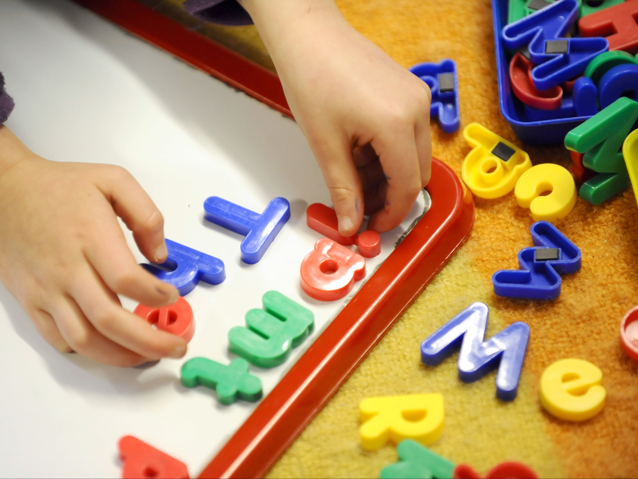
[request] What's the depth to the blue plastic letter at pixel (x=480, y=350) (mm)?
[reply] 390 mm
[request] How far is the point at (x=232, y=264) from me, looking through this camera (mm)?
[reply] 426 mm
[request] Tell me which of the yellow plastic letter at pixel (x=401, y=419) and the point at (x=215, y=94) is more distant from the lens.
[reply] The point at (x=215, y=94)
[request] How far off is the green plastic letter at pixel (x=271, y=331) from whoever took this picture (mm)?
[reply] 397 mm
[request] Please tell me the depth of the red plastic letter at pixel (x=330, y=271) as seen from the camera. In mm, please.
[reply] 420 mm
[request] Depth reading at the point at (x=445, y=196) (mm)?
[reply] 435 mm
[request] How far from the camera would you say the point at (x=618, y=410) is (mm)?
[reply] 375 mm
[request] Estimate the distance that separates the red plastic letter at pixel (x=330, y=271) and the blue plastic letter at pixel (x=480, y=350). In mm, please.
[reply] 77 mm
